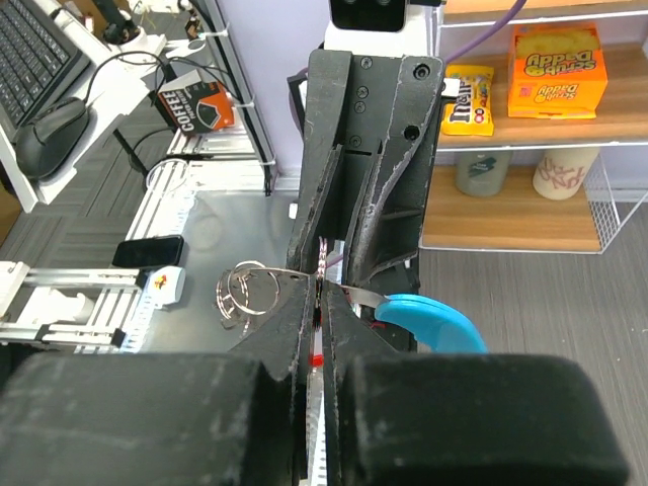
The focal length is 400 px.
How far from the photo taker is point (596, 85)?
1.563 feet

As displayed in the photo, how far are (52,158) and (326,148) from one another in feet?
1.286

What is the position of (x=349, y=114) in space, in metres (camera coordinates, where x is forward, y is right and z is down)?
(0.204, 0.012, -0.066)

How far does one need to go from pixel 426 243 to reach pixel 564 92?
313mm

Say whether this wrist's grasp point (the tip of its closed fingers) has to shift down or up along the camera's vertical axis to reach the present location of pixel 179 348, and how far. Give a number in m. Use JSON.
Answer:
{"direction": "down", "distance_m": 0.166}

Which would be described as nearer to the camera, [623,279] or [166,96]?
[623,279]

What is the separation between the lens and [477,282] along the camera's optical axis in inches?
26.22

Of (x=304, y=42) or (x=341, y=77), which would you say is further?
(x=304, y=42)

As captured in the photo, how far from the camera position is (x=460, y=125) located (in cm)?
50.9

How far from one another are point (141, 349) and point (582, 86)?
2.536 feet

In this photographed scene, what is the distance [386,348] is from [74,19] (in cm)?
66.8

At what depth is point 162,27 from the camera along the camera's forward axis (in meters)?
1.099

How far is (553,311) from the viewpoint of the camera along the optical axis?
620 millimetres

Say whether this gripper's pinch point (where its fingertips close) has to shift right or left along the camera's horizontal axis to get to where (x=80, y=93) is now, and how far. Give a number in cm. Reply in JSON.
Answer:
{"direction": "left", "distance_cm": 29.5}

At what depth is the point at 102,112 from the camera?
0.446m

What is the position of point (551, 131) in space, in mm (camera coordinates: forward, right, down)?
(496, 285, -141)

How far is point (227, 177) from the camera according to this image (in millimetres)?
889

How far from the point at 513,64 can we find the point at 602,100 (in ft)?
0.407

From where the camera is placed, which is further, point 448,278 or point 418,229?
point 448,278

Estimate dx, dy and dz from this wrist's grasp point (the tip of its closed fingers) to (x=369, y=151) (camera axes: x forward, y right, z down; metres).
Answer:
(0.051, 0.025, -0.064)

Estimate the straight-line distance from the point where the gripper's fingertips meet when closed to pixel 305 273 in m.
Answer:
0.009

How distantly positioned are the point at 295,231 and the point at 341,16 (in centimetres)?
13.1

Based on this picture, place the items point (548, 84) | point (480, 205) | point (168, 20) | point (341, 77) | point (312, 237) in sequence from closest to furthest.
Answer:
1. point (312, 237)
2. point (341, 77)
3. point (548, 84)
4. point (480, 205)
5. point (168, 20)

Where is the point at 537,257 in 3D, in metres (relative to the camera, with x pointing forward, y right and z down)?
(0.674, 0.362, 0.026)

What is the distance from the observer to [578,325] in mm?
603

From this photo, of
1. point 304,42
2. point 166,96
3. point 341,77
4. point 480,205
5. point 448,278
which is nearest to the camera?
point 341,77

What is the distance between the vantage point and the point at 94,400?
32 mm
